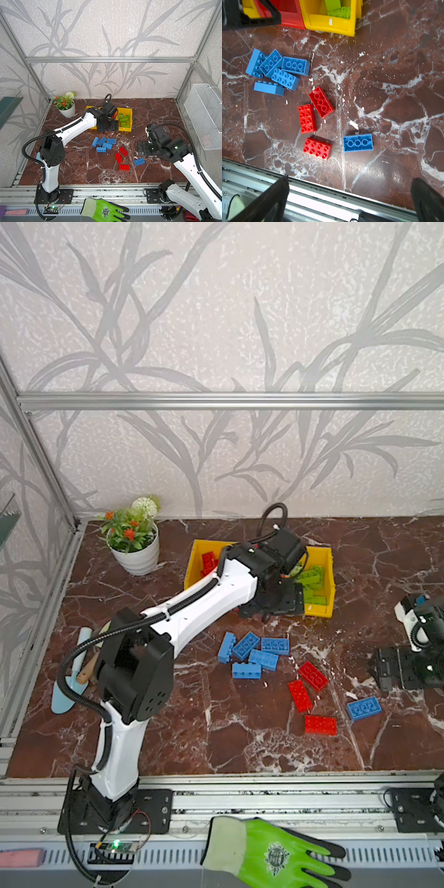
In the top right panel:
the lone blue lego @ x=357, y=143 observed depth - 278 mm
